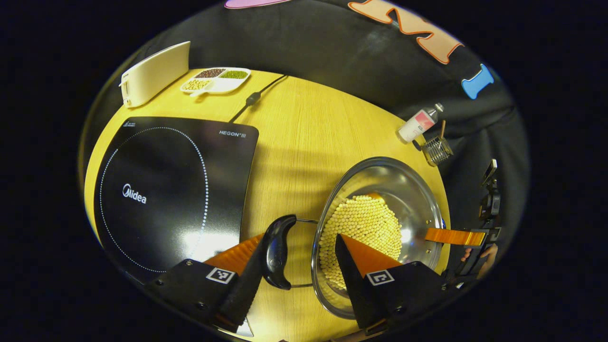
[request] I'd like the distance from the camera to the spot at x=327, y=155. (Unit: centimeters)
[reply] 26 cm
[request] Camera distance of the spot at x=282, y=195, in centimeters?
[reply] 20 cm
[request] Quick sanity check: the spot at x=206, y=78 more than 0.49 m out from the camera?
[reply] Nope
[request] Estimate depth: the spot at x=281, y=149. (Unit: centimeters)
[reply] 23 cm
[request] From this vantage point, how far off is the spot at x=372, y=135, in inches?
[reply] 13 in
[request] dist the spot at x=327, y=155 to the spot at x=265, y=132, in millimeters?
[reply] 113 mm
